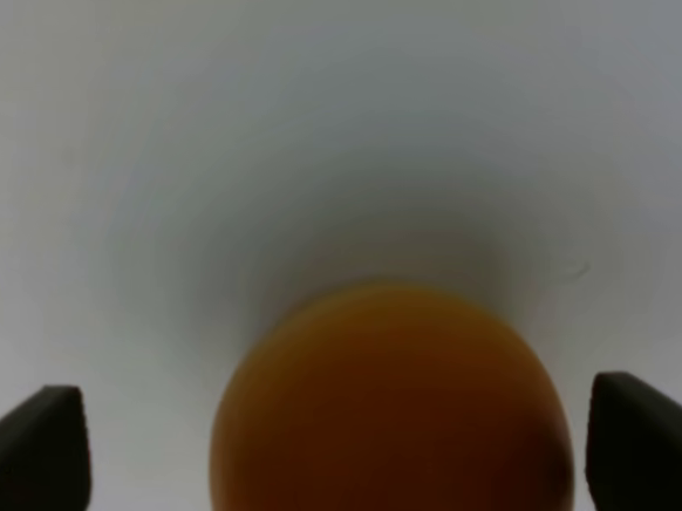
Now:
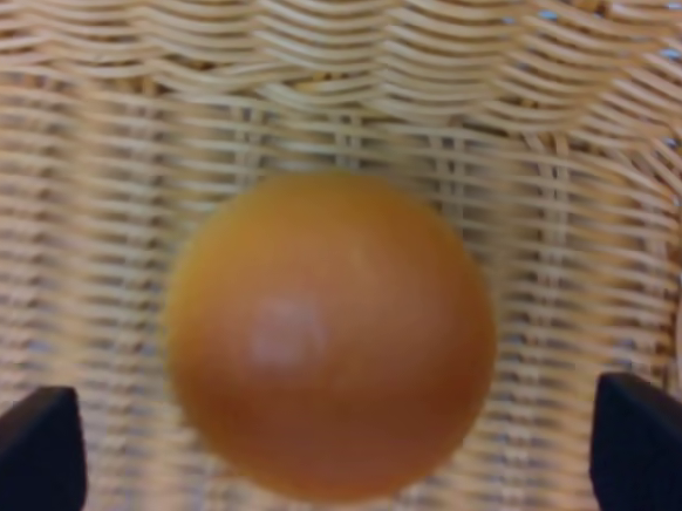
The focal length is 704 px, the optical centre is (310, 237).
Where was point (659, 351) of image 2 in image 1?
out of view
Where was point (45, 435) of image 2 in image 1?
on the gripper
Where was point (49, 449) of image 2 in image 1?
on the gripper
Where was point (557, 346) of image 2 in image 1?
out of view
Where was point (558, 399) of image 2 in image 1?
out of view
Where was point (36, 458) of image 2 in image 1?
on the gripper
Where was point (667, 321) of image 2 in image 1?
out of view
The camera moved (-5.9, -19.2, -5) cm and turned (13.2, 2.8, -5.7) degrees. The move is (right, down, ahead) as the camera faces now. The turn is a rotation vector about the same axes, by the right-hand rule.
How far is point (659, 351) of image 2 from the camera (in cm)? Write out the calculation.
Match in image 1: out of view, so can't triangulate
Estimated depth ≈ 17.9 cm
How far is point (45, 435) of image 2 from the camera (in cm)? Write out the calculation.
Match in image 1: it moves with the camera, so can't triangulate
Estimated depth ≈ 10.6 cm
